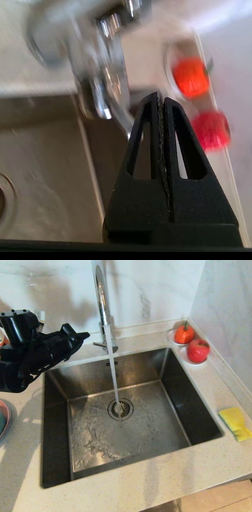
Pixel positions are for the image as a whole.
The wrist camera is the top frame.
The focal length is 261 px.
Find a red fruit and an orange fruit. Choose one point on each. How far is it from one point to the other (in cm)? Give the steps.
Red fruit: at (210, 130), depth: about 47.0 cm
Orange fruit: at (191, 77), depth: about 47.8 cm
Offset in the image plane: about 10.1 cm
Depth offset = 47.8 - 47.0 = 0.8 cm
Total distance = sqrt(offset in the image plane^2 + depth offset^2) = sqrt(10.1^2 + 0.8^2) = 10.1 cm
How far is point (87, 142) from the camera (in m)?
0.581
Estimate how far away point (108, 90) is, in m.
0.225
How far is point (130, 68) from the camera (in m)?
0.396
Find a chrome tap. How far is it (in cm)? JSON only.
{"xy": [101, 71], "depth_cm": 22.1}
